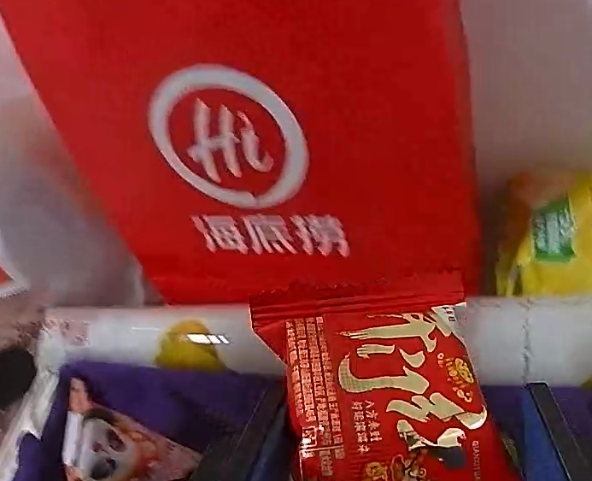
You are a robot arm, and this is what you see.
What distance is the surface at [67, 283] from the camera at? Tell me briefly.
Somewhere near 367 mm.
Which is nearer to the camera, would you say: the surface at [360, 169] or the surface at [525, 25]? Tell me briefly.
The closer one is the surface at [360, 169].
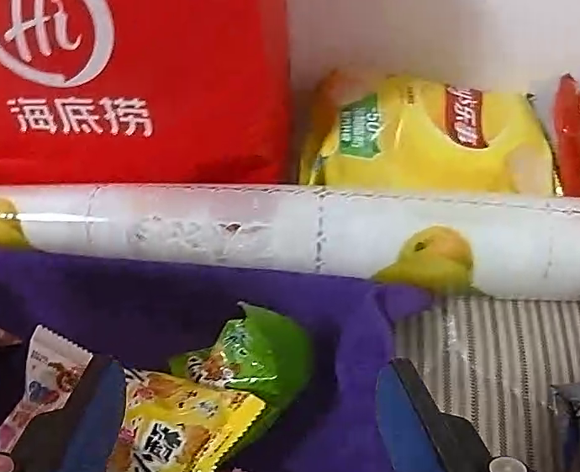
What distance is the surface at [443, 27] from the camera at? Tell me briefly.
Somewhere near 338 mm.
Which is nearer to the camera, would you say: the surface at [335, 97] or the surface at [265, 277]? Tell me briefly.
The closer one is the surface at [265, 277].
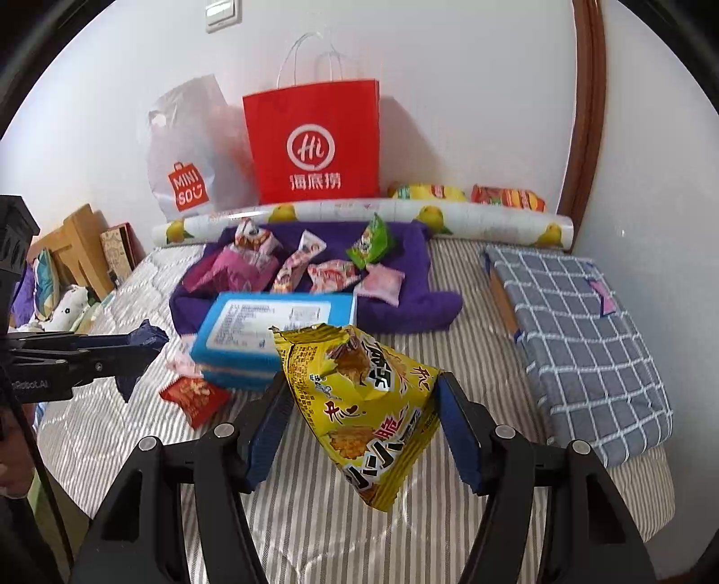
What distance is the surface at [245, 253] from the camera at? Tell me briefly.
Somewhere near 348 mm.
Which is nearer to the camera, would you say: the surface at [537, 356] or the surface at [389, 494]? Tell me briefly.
The closer one is the surface at [389, 494].
